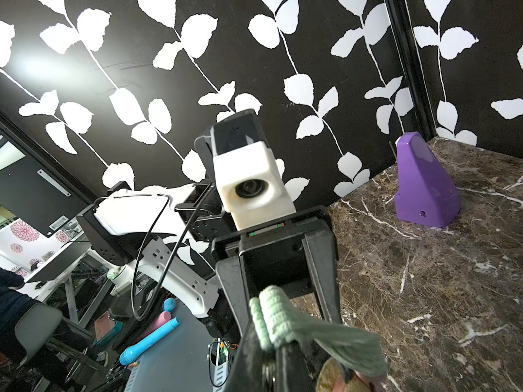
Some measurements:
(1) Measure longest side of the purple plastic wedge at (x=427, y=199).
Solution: 6.3 inches
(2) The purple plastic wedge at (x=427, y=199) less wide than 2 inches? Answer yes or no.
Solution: No
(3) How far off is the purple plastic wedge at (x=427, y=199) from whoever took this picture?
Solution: 18.3 inches
